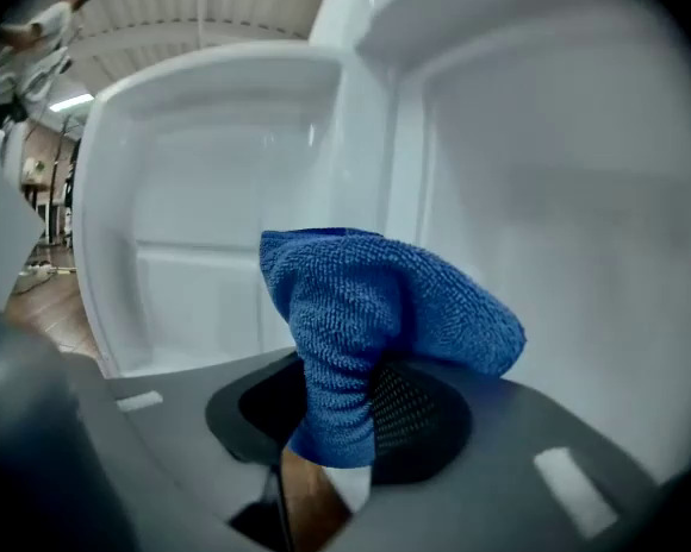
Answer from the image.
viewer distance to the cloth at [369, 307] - 71 millimetres
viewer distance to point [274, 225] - 134 millimetres
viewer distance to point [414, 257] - 66 millimetres
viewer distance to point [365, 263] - 68 millimetres
